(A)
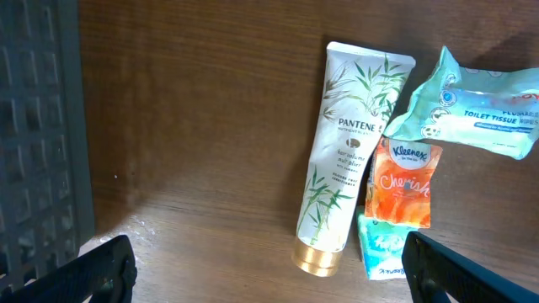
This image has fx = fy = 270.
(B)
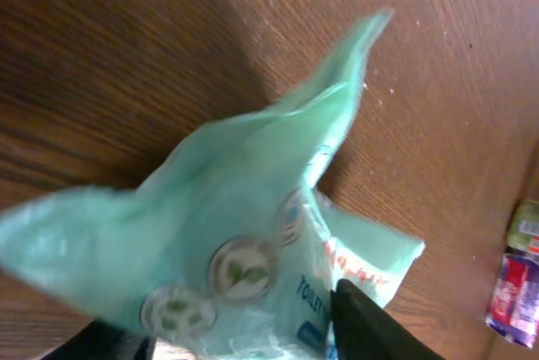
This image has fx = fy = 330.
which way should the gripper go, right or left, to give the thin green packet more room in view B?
Right.

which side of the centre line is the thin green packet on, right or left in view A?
Right.

